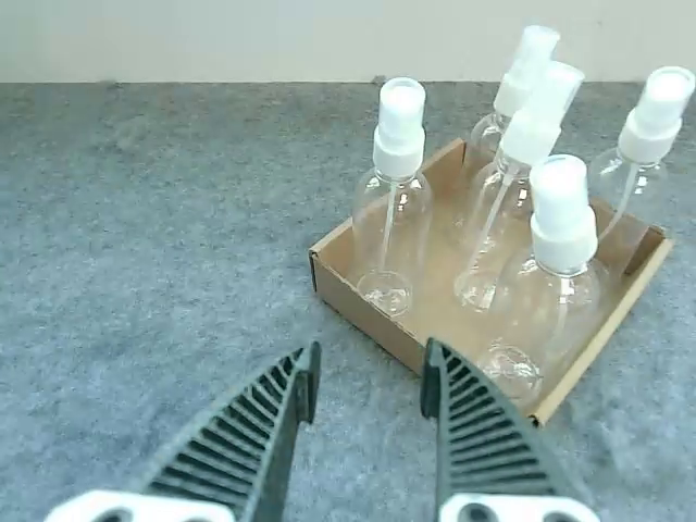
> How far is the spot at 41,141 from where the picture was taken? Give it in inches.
17.0 in
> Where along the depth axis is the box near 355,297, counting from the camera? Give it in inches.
10.7 in
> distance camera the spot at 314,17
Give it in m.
0.445 m
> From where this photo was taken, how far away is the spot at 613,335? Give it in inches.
11.4 in
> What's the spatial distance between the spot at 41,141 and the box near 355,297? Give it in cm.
34.2 cm
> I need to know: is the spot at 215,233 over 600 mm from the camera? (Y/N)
N
